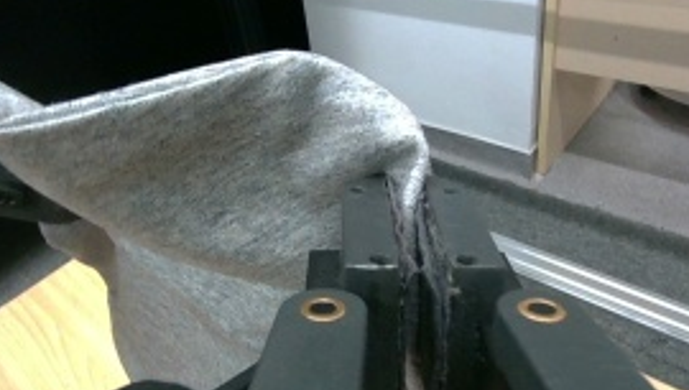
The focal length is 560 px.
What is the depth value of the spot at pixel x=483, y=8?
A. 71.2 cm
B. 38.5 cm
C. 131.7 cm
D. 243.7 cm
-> C
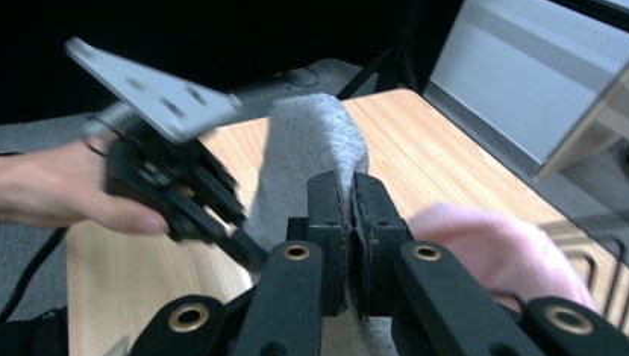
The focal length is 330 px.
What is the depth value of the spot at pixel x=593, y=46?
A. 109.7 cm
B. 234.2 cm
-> A
